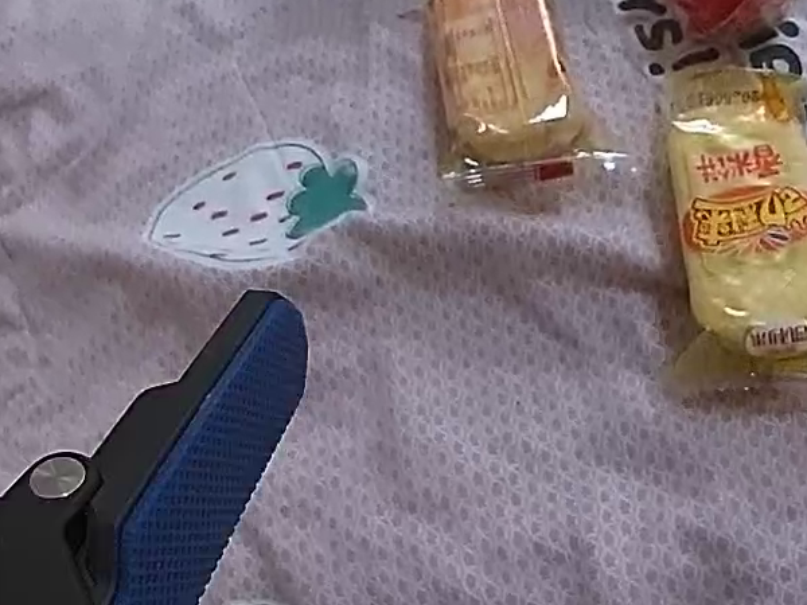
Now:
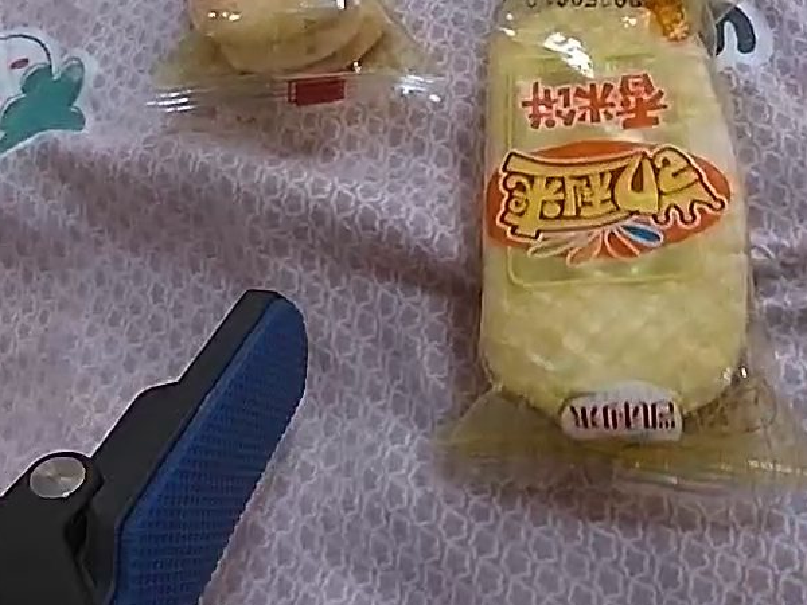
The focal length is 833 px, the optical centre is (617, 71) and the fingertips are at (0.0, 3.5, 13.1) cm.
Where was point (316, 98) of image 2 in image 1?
[553, 175]
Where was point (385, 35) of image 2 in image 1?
[590, 131]
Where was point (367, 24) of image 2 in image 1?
[580, 125]
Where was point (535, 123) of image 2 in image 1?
[706, 179]
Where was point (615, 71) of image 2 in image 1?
[749, 144]
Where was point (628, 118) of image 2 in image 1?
[761, 172]
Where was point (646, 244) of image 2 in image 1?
[781, 242]
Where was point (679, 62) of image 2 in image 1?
[786, 135]
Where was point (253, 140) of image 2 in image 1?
[505, 206]
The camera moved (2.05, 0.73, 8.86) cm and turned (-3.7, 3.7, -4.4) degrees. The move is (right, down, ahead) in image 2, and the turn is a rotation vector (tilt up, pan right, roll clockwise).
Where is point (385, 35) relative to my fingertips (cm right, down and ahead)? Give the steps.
In image 1: (590, 131)
Lens distortion: small
With the camera's turn undone = (590, 131) rotated by (3.7, -3.7, 4.4) degrees = (534, 73)
Parallax in x = 534 - 385 = 149 px
Pixels from centre = 534 - 617 = -83 px
Depth = (focal length * move right - pixels from centre * move ahead) / parallax = (833 * 2.05 - (-83) * 8.86) / 149 = (1707.65 - (-735.38)) / 149 = 2443.03 / 149 = 16.4 cm
Right of the camera = (x - centre x) * depth / focal length = (385 - 617) * 16.4 / 833 = -4.6 cm
Down from the camera = (y - centre y) * depth / focal length = (35 - 71) * 16.4 / 833 = -0.7 cm
Offset = (right, down, depth) - fingertips = (-4.6, -0.7, 16.4) - (0.0, 3.5, 13.1) = (-4.6, -4.2, 3.3) cm
Between the fingers? no
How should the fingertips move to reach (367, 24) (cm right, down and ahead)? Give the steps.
In image 1: (580, 125)
Lens distortion: small
With the camera's turn undone = (580, 125) rotated by (3.7, -3.7, 4.4) degrees = (524, 66)
Parallax in x = 524 - 367 = 157 px
Pixels from centre = 524 - 617 = -93 px
Depth = (focal length * move right - pixels from centre * move ahead) / parallax = (833 * 2.05 - (-93) * 8.86) / 157 = (1707.65 - (-823.98)) / 157 = 2531.63 / 157 = 16.1 cm
Right of the camera ≈ -5.0 cm
Down from the camera ≈ -0.9 cm
Offset = (right, down, depth) - fingertips = (-5.0, -0.9, 16.1) - (0.0, 3.5, 13.1) = (-5.0, -4.4, 3.0) cm
Between the fingers? no
